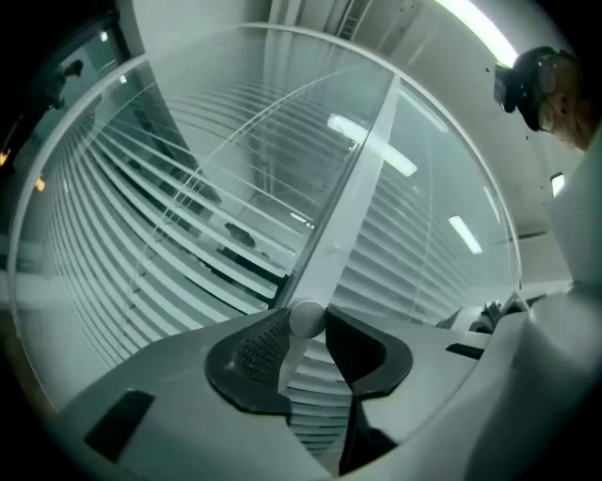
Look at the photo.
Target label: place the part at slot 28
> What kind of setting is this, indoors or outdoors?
Indoors, under bright ceiling lights
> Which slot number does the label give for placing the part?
Slot 28
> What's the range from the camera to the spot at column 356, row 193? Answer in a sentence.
I'd say 13.9 centimeters.
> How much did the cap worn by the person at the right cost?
The photo can't show that.
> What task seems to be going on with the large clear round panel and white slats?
Unclear; perhaps gripping or handling the slatted object
